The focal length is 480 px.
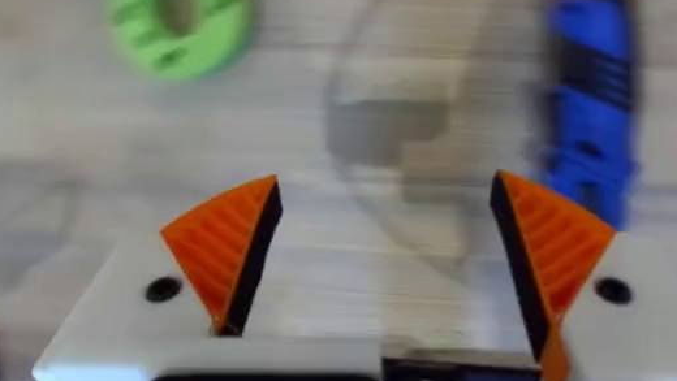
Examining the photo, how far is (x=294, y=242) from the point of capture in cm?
37.3

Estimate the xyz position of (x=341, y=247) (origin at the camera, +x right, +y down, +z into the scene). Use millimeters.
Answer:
(3, 44, 368)

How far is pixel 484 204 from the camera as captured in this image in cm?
33.7

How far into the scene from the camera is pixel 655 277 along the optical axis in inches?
4.17

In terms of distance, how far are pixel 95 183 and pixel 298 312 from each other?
0.617 feet

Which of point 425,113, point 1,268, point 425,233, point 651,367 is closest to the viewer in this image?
point 651,367

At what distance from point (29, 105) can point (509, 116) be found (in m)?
0.351

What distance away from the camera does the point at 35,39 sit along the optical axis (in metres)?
0.352

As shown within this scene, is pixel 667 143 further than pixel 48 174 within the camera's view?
No

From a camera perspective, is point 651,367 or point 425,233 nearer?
point 651,367

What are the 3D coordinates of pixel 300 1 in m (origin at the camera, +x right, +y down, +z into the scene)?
(-0.025, -0.124, 0.310)

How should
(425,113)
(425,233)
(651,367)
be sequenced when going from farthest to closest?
1. (425,233)
2. (425,113)
3. (651,367)

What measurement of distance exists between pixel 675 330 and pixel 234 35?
0.282m

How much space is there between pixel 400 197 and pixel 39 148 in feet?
0.913

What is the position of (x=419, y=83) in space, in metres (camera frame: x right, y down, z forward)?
(0.055, -0.072, 0.314)

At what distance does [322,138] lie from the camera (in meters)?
0.340

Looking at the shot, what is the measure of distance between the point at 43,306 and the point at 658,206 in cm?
49.7

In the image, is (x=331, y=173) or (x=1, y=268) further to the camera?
(x=1, y=268)

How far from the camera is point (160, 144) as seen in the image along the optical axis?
14.28 inches

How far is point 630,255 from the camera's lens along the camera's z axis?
0.372ft

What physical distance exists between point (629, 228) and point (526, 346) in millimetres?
123

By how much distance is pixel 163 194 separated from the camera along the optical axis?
0.377 m

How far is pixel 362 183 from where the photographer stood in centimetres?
34.7
